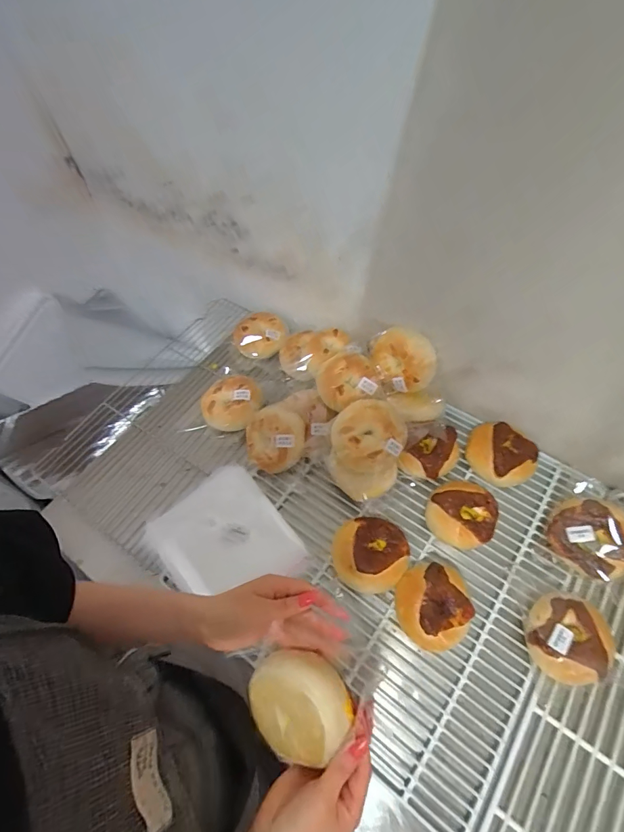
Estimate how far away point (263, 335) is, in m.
0.83
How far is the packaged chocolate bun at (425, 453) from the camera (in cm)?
68.2
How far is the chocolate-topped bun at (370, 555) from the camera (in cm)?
61.2
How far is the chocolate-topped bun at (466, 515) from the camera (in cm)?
63.2
